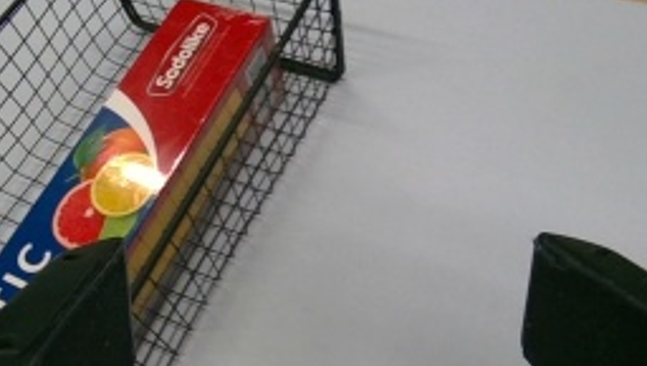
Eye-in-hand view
Prompt: How far apart are the spot at pixel (339,79) and the spot at pixel (638,122) in real space, point to point (cm)?
Response: 15.3cm

Prompt: hey which is further back, the spot at pixel (352,311) or the spot at pixel (433,102)
Response: the spot at pixel (433,102)

Prompt: What is the depth value of the spot at pixel (638,122) (cm)?
Response: 28.8cm

Prompt: Estimate how far from the lens the spot at pixel (486,135) is. I need it in cm.
Response: 29.2cm

Prompt: Who's farther from the camera here, the spot at pixel (514,29) or the spot at pixel (638,140)?
Response: the spot at pixel (514,29)

